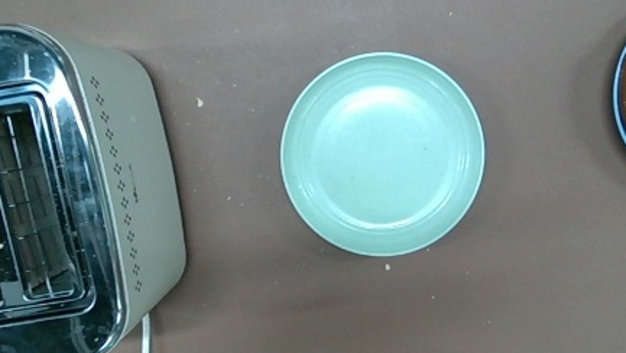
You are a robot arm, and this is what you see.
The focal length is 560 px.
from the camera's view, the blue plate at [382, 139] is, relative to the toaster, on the right.
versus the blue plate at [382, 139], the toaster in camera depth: closer
